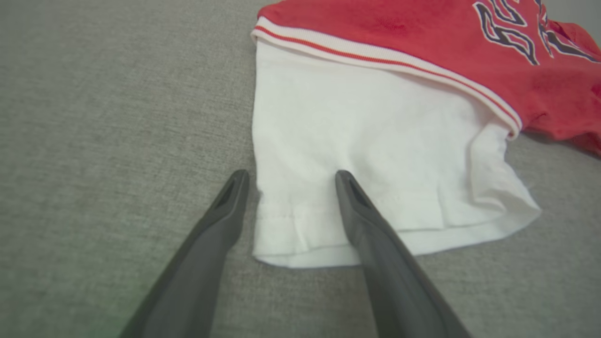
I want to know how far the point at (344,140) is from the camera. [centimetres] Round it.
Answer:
The point at (344,140) sits 12 cm from the camera.
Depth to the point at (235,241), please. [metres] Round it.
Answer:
The range from the camera to the point at (235,241) is 0.08 m.
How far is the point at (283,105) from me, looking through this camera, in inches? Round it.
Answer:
The camera sees the point at (283,105) at a depth of 5 in.
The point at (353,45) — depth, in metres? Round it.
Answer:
From the lens, the point at (353,45) is about 0.14 m away.
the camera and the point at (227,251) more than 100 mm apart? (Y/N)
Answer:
N
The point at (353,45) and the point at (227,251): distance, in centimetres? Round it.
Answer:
The distance of the point at (353,45) from the point at (227,251) is about 14 cm.
